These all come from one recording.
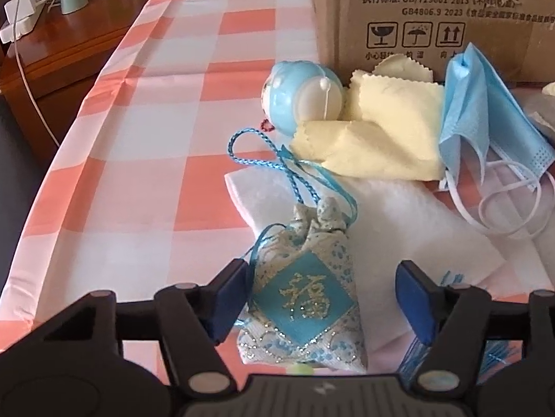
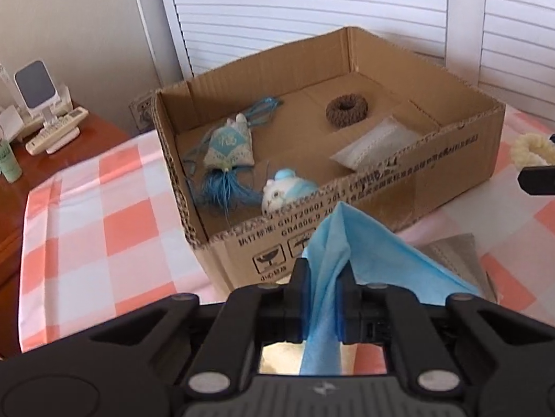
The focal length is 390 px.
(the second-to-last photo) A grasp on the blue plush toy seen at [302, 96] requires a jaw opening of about 0.046 m.
